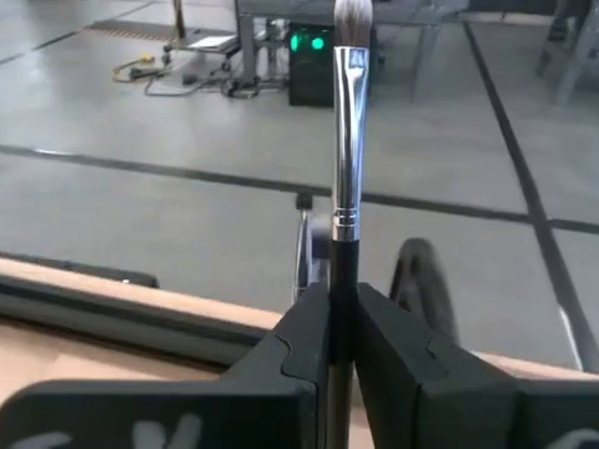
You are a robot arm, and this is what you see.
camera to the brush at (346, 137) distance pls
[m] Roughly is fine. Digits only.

0.09

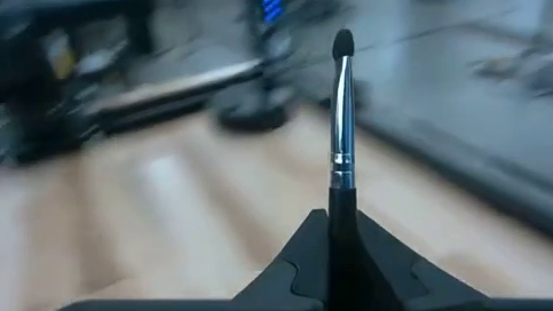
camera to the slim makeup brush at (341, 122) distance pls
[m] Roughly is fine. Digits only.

0.10

